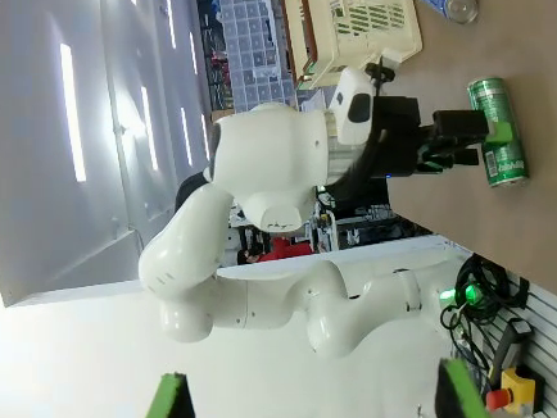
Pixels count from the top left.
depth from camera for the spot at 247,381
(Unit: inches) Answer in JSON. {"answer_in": 80.7}
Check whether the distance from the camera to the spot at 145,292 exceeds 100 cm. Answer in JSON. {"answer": true}
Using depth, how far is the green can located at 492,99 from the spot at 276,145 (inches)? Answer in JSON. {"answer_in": 10.7}
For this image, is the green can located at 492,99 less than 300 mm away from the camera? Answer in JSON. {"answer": false}
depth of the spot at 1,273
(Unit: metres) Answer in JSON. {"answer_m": 2.028}
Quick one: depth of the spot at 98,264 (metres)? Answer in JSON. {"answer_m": 3.369}
